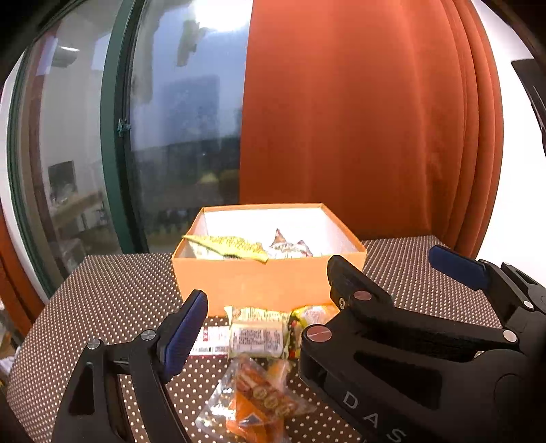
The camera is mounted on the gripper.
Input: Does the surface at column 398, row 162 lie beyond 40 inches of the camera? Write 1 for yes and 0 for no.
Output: 0
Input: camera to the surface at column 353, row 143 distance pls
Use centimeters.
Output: Roughly 49.6 centimeters.
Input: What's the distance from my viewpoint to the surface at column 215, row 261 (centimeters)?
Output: Roughly 27.3 centimeters.
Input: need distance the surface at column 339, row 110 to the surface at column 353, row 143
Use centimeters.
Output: Roughly 9.7 centimeters.
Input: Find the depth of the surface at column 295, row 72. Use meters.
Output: Roughly 0.406 meters.
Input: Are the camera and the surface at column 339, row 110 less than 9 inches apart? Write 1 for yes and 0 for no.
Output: 0
